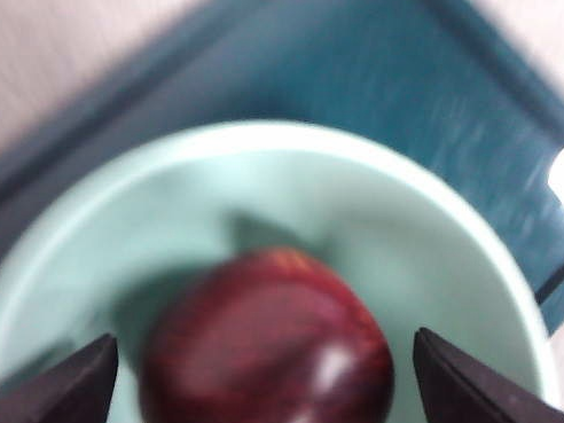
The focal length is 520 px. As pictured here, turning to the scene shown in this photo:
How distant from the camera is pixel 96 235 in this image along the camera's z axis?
0.122 metres

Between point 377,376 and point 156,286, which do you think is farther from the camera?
point 156,286

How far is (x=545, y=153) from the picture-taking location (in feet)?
0.638

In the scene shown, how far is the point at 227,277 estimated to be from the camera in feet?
0.395

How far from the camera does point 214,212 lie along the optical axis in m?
0.148

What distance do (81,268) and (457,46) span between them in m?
0.154

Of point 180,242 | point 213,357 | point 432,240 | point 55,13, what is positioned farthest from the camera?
point 55,13

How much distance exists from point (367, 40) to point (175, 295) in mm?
114

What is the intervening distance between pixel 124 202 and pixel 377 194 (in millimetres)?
62

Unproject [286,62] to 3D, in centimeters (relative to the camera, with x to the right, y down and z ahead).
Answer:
(0.1, -5.3, 18.5)

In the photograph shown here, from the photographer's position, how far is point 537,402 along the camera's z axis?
8.8 cm

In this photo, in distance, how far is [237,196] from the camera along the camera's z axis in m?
0.143

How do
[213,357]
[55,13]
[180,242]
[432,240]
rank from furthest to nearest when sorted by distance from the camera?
[55,13] > [180,242] > [432,240] > [213,357]

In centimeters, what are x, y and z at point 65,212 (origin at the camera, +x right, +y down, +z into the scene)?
(-4.6, 0.0, 11.1)

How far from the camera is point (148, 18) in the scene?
0.597 feet

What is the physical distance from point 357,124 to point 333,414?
0.108 m

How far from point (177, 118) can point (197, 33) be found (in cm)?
3.2

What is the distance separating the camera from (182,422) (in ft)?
0.353

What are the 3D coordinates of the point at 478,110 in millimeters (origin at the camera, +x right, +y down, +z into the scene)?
(72, -37, 193)

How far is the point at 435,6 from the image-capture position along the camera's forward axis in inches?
7.81

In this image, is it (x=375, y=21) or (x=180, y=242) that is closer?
(x=180, y=242)

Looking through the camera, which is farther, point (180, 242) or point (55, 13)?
point (55, 13)

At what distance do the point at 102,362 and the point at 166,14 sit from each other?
12.5 cm
